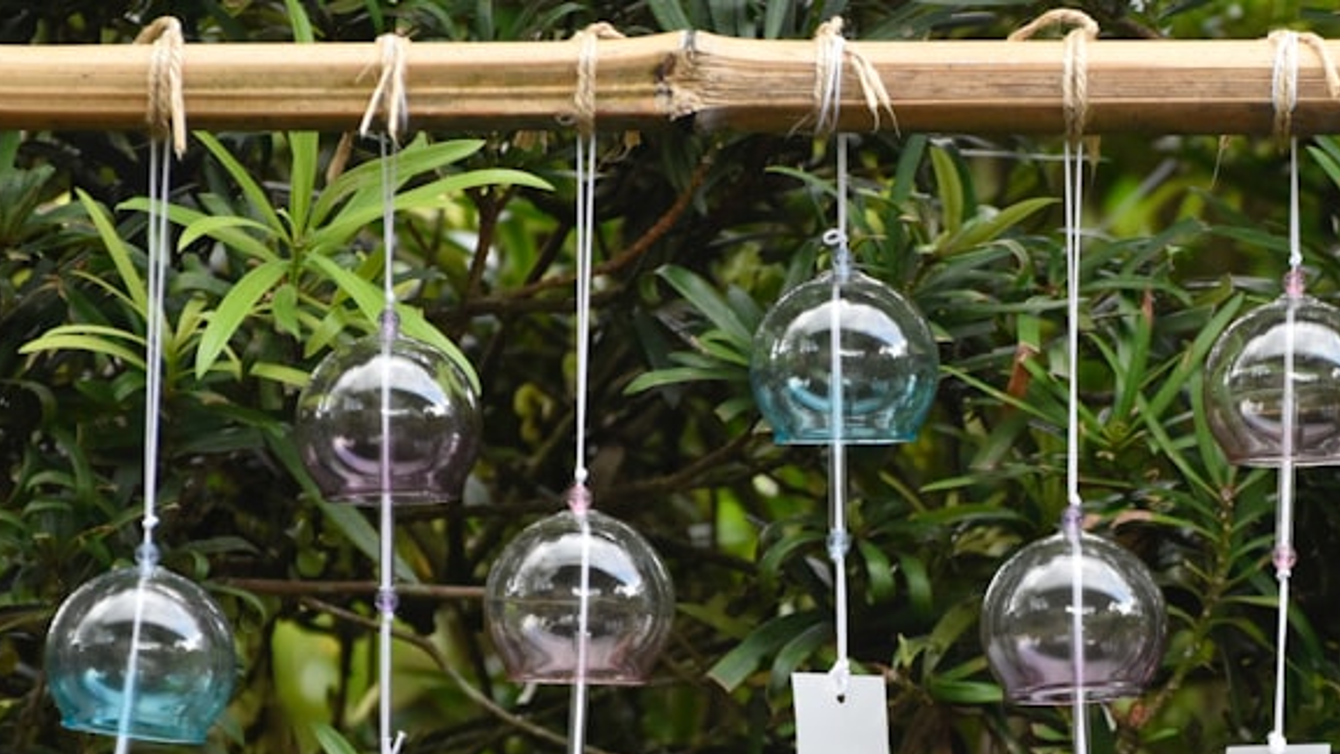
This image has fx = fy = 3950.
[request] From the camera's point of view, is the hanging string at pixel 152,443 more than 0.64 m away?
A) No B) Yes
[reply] B) Yes
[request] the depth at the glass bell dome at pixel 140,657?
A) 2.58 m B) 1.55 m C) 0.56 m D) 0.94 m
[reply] B) 1.55 m
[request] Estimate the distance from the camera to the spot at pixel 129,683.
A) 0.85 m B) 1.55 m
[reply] B) 1.55 m
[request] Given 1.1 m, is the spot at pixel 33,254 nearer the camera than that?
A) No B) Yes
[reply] A) No
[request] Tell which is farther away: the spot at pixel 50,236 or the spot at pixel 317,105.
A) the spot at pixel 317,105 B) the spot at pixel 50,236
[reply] B) the spot at pixel 50,236
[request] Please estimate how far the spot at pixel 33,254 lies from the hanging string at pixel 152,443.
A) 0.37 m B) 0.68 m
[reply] A) 0.37 m
